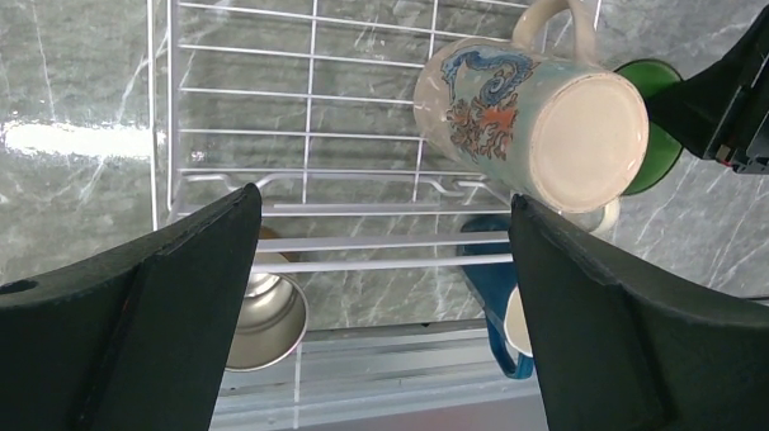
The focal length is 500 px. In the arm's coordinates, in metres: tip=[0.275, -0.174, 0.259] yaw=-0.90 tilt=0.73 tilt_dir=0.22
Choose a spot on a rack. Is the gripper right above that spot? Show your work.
Rack: at (317, 25)
Going straight down, the gripper lands at: (280, 94)
Offset right in the picture ≈ 0.030 m
Offset up in the picture ≈ 0.050 m
Picture right, in the arm's axes = (cos(yaw), sin(yaw)) = (cos(-0.90), sin(-0.90)) = (0.622, -0.783)
Picture up, in the arm's axes = (-sin(yaw), cos(yaw)) = (0.783, 0.622)
Move = offset right × picture right + offset up × picture up = 0.030 × (0.622, -0.783) + 0.050 × (0.783, 0.622) = (0.058, 0.008) m
New position = tip + move = (0.275, -0.174) + (0.058, 0.008) = (0.333, -0.166) m
Length of the move = √(0.058² + 0.008²) = 0.059 m
Lined up (within 0.02 m)? 0.059 ≥ 0.02, so no
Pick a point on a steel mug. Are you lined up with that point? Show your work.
Steel mug: at (260, 315)
Going straight down, the gripper lands at: (280, 94)
Offset right in the picture ≈ -0.027 m
Offset up in the picture ≈ -0.166 m
Picture right, in the arm's axes = (cos(yaw), sin(yaw)) = (cos(-0.90), sin(-0.90)) = (0.622, -0.783)
Picture up, in the arm's axes = (-sin(yaw), cos(yaw)) = (0.783, 0.622)
Move = offset right × picture right + offset up × picture up = -0.027 × (0.622, -0.783) + (-0.166) × (0.783, 0.622) = (-0.147, -0.082) m
New position = tip + move = (0.275, -0.174) + (-0.147, -0.082) = (0.128, -0.256) m
Length of the move = √((-0.147)² + (-0.082)²) = 0.168 m
Lined up (within 0.02 m)? 0.168 ≥ 0.02, so no
